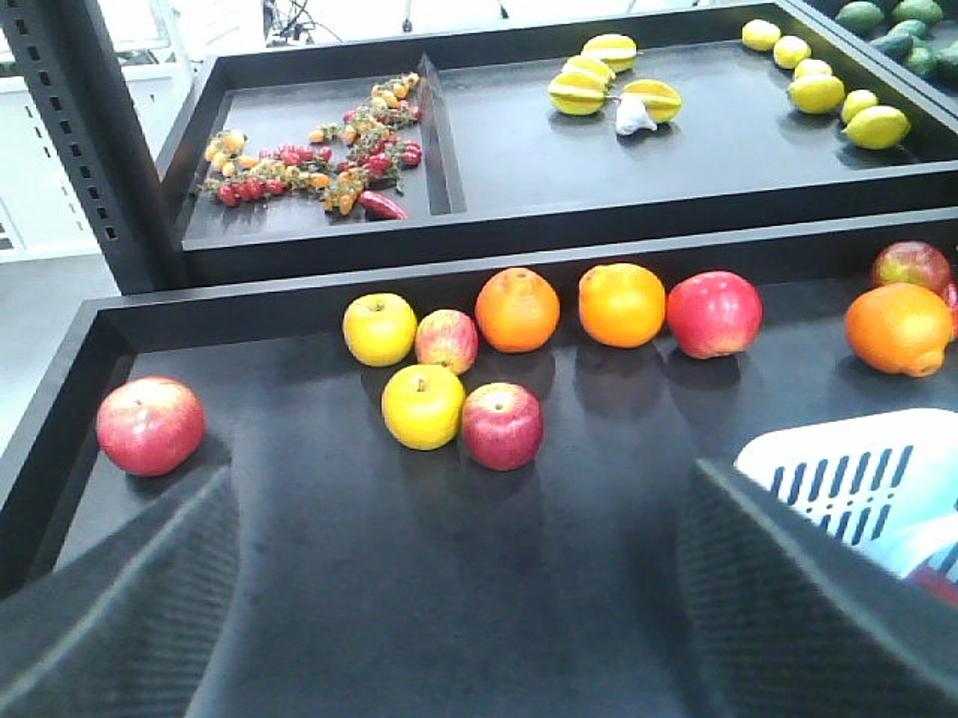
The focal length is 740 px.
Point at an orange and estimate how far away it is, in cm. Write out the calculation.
Location: (517, 305)
Edge pixels: (487, 281), (546, 340)
Apparent size = √((546 - 487)² + (340 - 281)²) = 83 px
Real size ≈ 8.9 cm
Depth = focal length · real size / apparent size = 740 · 8.9 / 83 = 79.3 cm
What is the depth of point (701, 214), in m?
0.931
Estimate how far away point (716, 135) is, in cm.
117.6
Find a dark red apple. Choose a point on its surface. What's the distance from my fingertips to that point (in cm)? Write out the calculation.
Where the fingertips would meet: pixel (465, 515), depth ≈ 12.0 cm
Dark red apple: pixel (151, 419), depth ≈ 66.2 cm
Forward = object depth - fingertip depth = 66.2 - 12.0 = 54.2 cm
Right of the fingertips ≈ -27.8 cm
Down from the fingertips ≈ 4.9 cm
Straight-line distance = √(forward² + right² + down²) = √(54.2² + (-27.8)² + 4.9²) = 61.1 cm
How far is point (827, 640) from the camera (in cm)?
7.2
